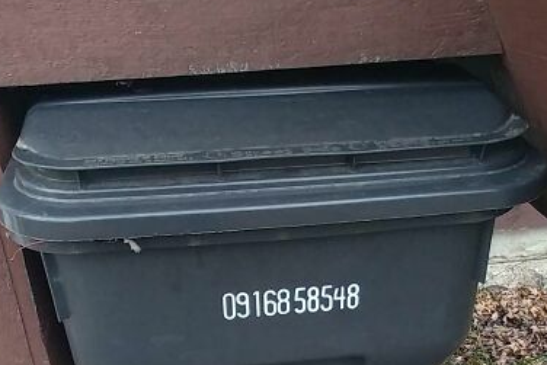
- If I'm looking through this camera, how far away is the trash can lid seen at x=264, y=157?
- roughly 1.25 meters
